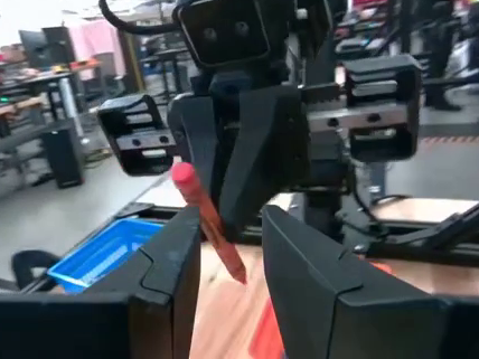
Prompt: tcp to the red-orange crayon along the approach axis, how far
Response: 1.6 centimetres

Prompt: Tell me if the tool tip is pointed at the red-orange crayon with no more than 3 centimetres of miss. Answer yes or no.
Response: Yes

